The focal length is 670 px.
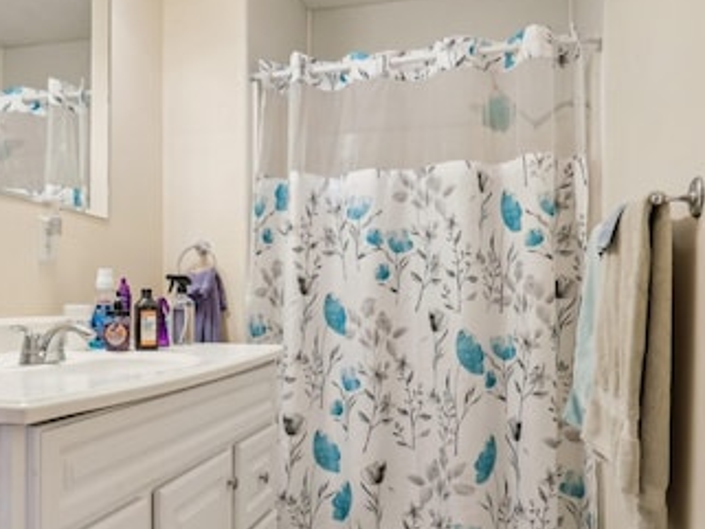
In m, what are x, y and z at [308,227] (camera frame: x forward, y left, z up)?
(2.31, 0.16, 0.12)

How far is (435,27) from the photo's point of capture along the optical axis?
3.04m

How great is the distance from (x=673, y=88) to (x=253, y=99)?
134 centimetres

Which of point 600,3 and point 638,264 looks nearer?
point 638,264

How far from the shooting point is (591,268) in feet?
5.44

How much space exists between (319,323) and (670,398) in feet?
3.84

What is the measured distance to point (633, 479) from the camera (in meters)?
1.25

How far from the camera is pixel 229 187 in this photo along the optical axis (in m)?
2.30

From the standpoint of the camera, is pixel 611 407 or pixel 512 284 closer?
pixel 611 407

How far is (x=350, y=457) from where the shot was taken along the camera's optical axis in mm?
2228

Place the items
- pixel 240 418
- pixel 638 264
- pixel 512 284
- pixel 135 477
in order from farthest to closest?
pixel 512 284, pixel 240 418, pixel 638 264, pixel 135 477

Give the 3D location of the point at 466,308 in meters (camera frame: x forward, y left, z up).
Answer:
(2.21, -0.36, -0.15)

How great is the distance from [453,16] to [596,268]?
5.83 feet

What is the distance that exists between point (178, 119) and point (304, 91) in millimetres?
451

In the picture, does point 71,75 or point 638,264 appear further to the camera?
point 71,75

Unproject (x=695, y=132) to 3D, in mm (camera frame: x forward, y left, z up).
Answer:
(1302, -602, 229)

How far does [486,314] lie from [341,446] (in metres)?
0.65

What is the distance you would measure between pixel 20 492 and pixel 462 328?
1.61 metres

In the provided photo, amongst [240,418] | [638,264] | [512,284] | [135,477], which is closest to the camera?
[135,477]

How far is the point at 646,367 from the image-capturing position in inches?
50.8

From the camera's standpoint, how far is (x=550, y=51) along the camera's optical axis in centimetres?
227

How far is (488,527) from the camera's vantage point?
7.14 feet

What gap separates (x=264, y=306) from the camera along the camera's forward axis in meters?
2.28
